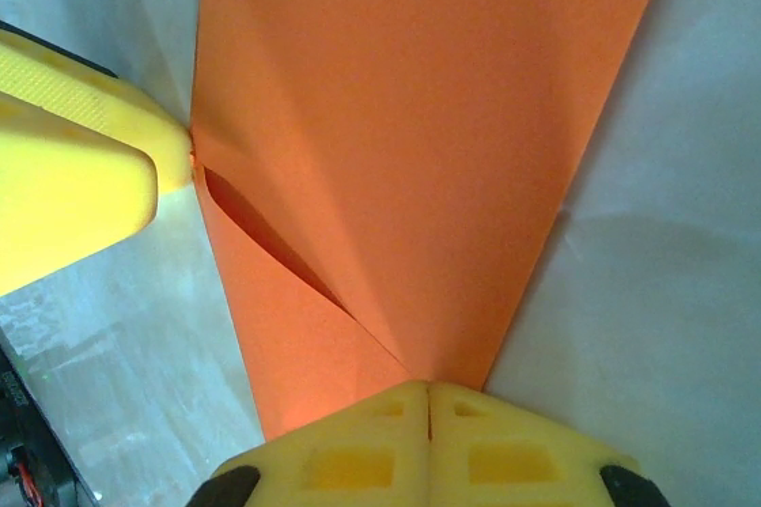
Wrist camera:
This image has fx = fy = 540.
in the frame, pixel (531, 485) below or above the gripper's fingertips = below
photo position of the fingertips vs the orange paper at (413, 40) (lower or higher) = lower
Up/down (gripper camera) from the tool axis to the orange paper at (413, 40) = up
